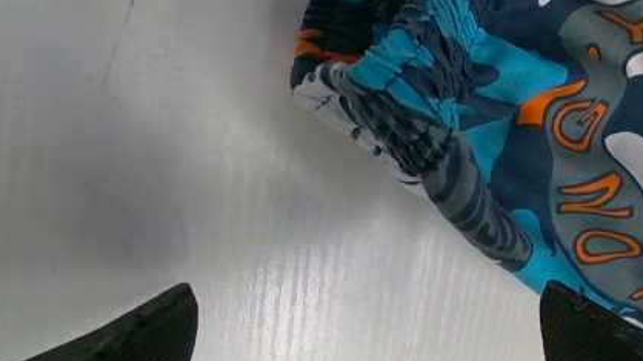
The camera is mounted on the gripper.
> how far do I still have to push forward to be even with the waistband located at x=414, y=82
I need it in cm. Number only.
1.1
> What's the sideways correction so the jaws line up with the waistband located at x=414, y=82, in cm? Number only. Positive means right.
1.0
